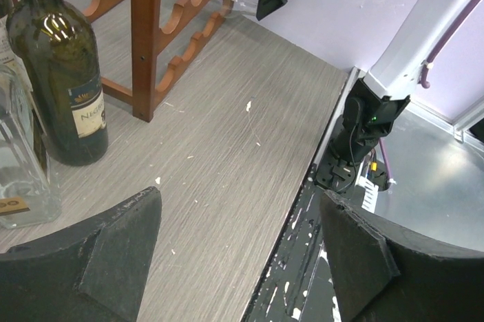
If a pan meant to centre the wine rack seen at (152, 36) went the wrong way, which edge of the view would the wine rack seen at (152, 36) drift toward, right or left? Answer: left
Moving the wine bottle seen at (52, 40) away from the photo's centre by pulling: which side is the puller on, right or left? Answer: left
